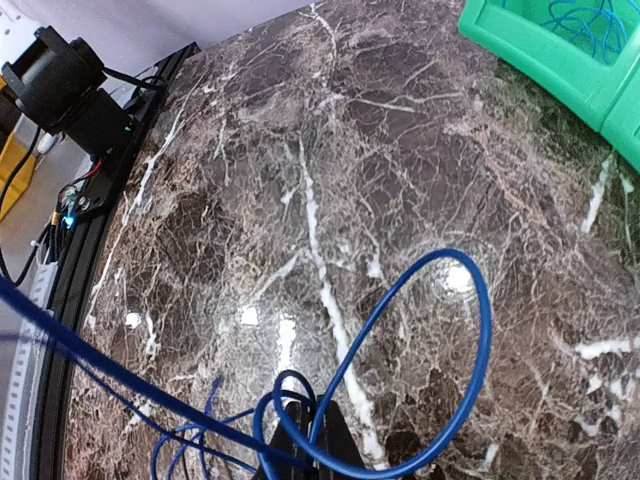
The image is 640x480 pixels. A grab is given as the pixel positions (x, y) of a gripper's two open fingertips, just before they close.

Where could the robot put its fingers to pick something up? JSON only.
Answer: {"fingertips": [[114, 377], [158, 447]]}

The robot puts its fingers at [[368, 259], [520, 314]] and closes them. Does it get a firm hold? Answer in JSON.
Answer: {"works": false, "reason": "blocked"}

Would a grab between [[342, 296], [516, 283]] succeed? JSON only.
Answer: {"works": true}

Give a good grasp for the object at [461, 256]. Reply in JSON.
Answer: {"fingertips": [[325, 301], [528, 269]]}

